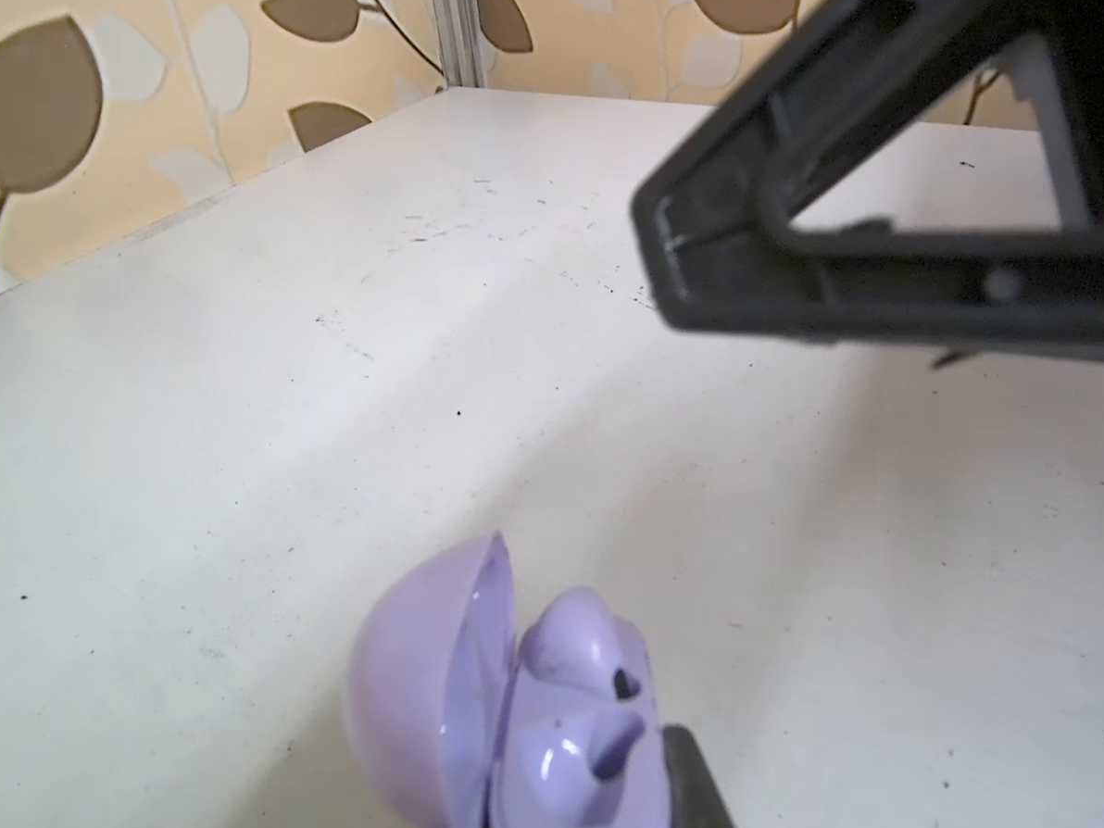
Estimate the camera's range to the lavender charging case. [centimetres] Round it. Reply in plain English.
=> The distance between the lens and the lavender charging case is 8 cm.
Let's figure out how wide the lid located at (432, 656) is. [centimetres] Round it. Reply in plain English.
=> The physical width of the lid located at (432, 656) comes out to 2 cm.
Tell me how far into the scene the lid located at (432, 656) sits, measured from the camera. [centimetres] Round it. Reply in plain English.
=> Measured from the camera, the lid located at (432, 656) is 7 cm away.
